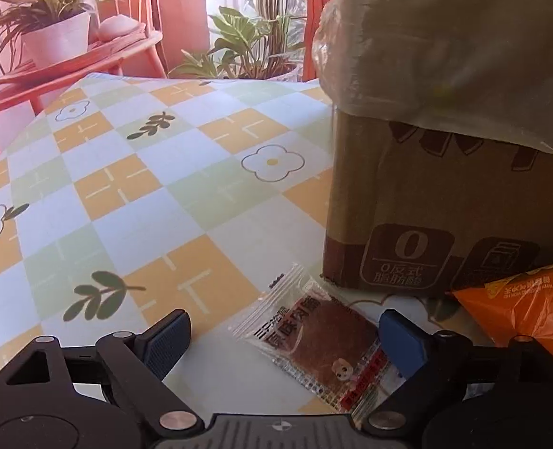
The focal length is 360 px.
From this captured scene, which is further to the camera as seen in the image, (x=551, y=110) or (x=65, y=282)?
(x=65, y=282)

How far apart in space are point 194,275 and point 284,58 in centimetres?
86.7

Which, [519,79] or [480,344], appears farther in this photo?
[480,344]

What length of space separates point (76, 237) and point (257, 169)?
13.2 centimetres

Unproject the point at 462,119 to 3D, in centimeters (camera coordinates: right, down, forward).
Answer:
(5.6, -3.2, 9.4)

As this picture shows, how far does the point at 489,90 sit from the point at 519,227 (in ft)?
0.21

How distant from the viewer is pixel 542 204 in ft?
0.36

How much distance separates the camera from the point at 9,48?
1.525 ft

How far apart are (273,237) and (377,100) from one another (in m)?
0.12

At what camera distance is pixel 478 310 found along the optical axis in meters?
0.13

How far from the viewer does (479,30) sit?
0.242 feet

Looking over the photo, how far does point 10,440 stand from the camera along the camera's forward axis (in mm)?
42

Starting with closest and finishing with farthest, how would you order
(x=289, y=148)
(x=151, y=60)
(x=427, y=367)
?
1. (x=427, y=367)
2. (x=289, y=148)
3. (x=151, y=60)

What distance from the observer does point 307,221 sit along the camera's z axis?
21.1 cm

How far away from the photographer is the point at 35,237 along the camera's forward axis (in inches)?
8.04

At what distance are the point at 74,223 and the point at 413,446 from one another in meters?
0.23

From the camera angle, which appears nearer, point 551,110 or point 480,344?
point 551,110

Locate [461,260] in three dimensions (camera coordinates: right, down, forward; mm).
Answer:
(81, 15, 141)

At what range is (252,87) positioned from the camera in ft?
1.11

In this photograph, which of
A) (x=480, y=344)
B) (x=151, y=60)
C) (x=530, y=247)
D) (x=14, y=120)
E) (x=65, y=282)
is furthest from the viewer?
(x=151, y=60)

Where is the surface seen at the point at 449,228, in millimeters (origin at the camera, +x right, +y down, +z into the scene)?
(69, 1, 129)

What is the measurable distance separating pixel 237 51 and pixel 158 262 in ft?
2.51

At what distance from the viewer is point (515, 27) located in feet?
0.23
